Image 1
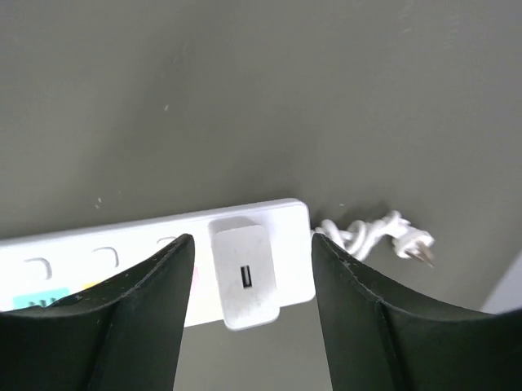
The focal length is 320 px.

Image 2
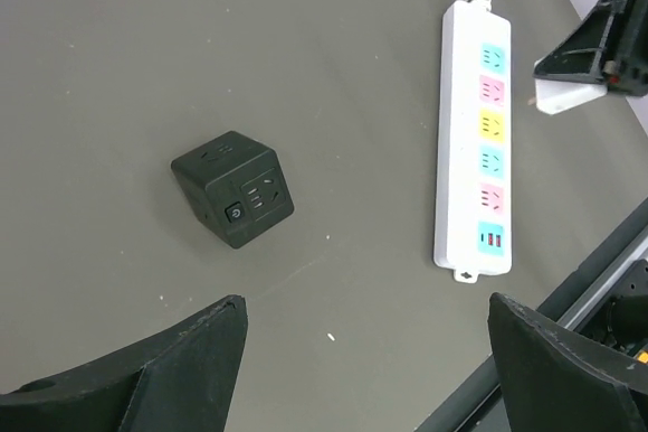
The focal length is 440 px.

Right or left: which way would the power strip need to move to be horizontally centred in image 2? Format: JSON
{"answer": "left"}
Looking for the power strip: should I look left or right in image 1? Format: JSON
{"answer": "left"}
